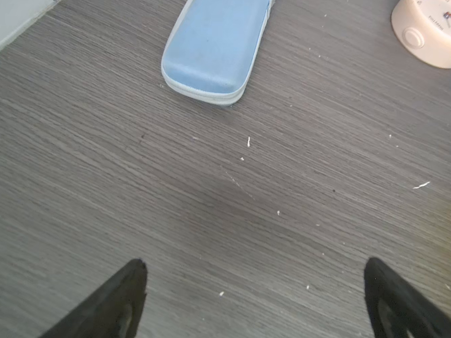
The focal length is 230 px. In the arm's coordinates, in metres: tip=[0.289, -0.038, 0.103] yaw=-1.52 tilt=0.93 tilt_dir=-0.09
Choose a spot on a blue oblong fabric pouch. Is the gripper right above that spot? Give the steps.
Blue oblong fabric pouch: at (216, 36)
Spot straight below the gripper: (224, 272)
Offset right in the image: about -0.020 m
Offset up in the image: about 0.184 m
Image right, in the arm's axes = (cos(yaw), sin(yaw)) = (cos(-1.52), sin(-1.52)) = (0.051, -0.999)
Image up, in the arm's axes = (-sin(yaw), cos(yaw)) = (0.999, 0.051)
Move = offset right * image right + offset up * image up = -0.020 * (0.051, -0.999) + 0.184 * (0.999, 0.051) = (0.183, 0.029) m
Target = tip + move = (0.289, -0.038) + (0.183, 0.029) = (0.472, -0.009) m
Length of the move = sqrt(0.183^2 + 0.029^2) = 0.185 m
Lined up (within 0.02 m)? 0.185 >= 0.02, so no
